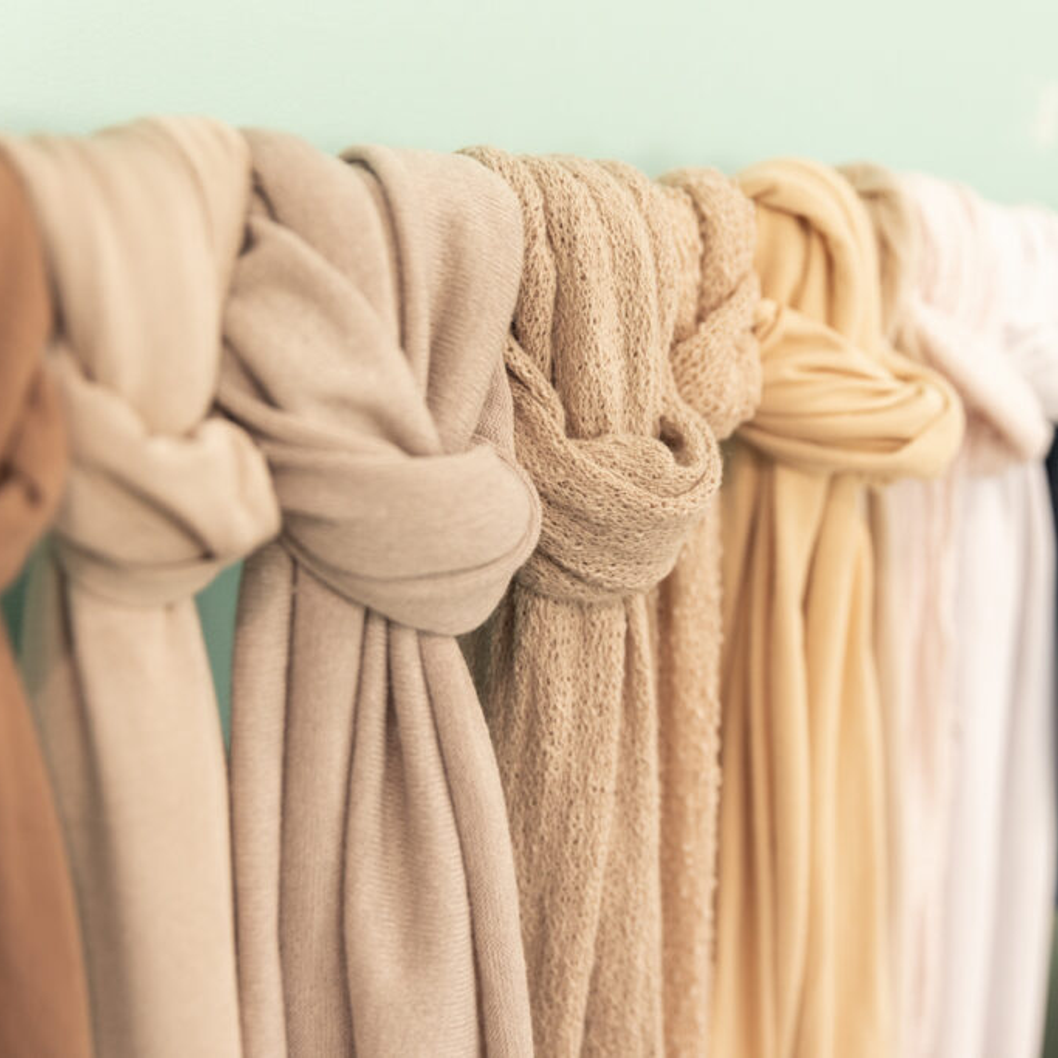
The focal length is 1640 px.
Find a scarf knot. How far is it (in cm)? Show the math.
Position in the image: (372, 377)
Edges: (349, 157), (429, 629)
Apparent size = √((429 - 349)² + (629 - 157)²) = 479 px
Actual size ≈ 21.7 cm
Depth = focal length · actual size / apparent size = 1640 · 21.7 / 479 = 74.3 cm
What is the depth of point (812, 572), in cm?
96.4
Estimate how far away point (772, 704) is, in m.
0.959
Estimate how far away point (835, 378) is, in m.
0.897
